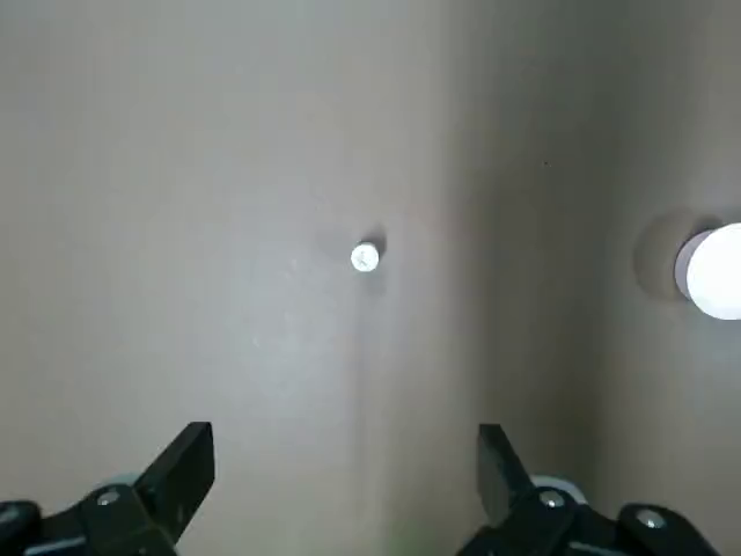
* **gap fingertips the vitamin box near (365, 256):** 40.2 cm
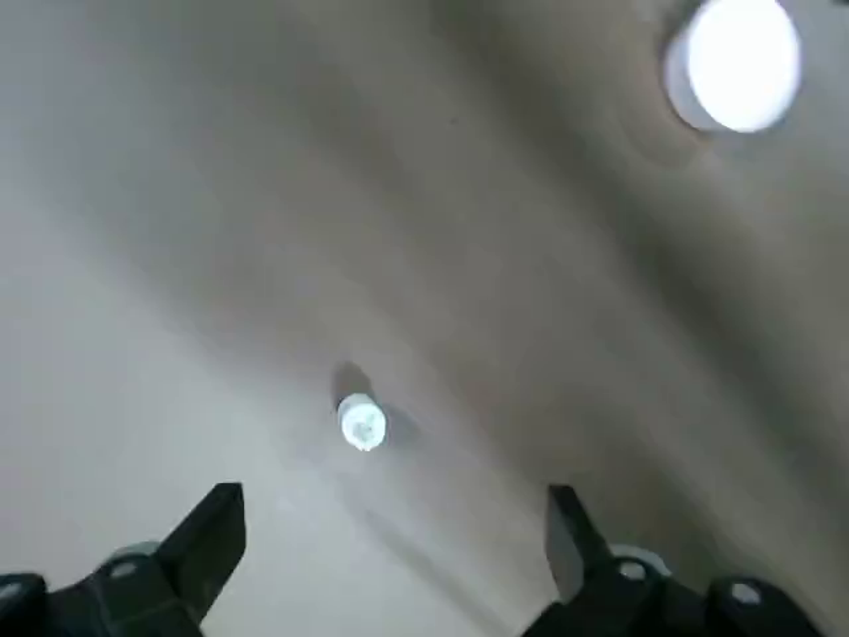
* **gap fingertips the vitamin box near (360, 425):** 24.3 cm
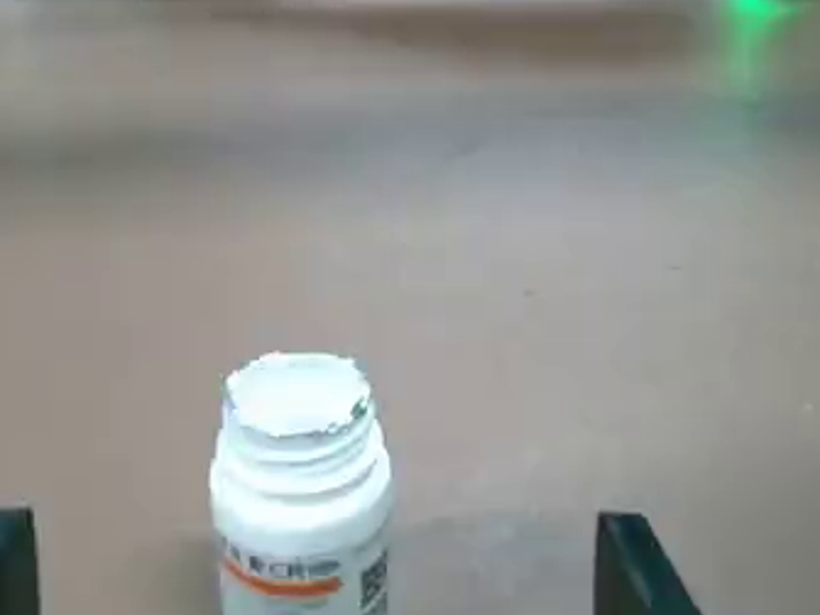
* **gap fingertips the vitamin box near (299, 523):** 0.9 cm
